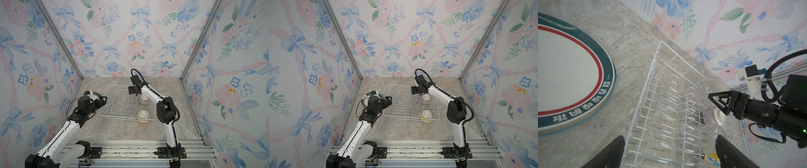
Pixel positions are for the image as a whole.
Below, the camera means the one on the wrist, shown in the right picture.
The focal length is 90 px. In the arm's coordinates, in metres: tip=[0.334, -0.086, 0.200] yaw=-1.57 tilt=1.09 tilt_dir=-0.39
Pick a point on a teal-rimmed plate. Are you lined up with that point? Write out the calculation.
Teal-rimmed plate: at (566, 72)
Spot straight below the gripper: (622, 141)
Offset right in the picture: about -0.135 m
Offset up in the picture: about 0.111 m
Picture right, in the arm's axes = (cos(yaw), sin(yaw)) = (cos(-1.57), sin(-1.57)) = (0.001, -1.000)
Picture up, in the arm's axes = (-sin(yaw), cos(yaw)) = (1.000, 0.001)
Move = offset right * picture right + offset up * picture up = -0.135 * (0.001, -1.000) + 0.111 * (1.000, 0.001) = (0.111, 0.135) m
Goal = tip + move = (0.334, -0.086) + (0.111, 0.135) = (0.445, 0.049) m
Distance to move = sqrt(0.111^2 + 0.135^2) = 0.175 m
Lined up (within 0.02 m)? 0.175 >= 0.02, so no
